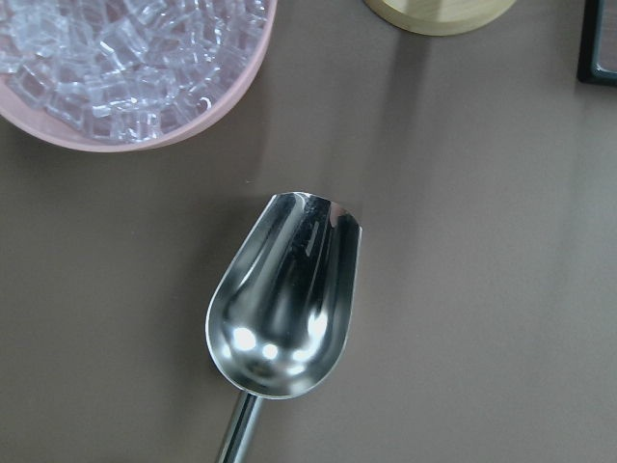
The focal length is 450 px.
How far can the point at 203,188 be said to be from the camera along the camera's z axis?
34.8 centimetres

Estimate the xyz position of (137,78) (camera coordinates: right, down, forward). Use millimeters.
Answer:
(-112, -98, 289)

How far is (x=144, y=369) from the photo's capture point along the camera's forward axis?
1.152 feet

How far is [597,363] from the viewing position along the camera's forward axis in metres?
0.340

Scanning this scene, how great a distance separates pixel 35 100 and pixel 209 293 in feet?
0.579

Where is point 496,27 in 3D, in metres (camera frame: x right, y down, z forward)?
(0.143, -0.155, 0.341)

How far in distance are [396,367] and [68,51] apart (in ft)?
1.047

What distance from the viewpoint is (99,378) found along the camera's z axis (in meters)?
0.352

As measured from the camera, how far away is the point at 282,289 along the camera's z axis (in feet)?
1.042

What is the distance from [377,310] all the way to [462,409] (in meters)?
0.100

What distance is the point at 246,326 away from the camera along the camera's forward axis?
0.310 m

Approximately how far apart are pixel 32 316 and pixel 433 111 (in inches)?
13.94

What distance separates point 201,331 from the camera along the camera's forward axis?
1.146ft

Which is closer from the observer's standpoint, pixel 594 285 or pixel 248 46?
pixel 248 46

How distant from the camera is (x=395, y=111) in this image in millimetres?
344

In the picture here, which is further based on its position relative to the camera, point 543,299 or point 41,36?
point 543,299

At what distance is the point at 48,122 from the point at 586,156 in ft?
1.251

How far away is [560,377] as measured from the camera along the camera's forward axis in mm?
341

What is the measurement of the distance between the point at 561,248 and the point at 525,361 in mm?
91

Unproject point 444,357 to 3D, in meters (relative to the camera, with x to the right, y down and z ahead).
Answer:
(0.104, 0.098, 0.344)
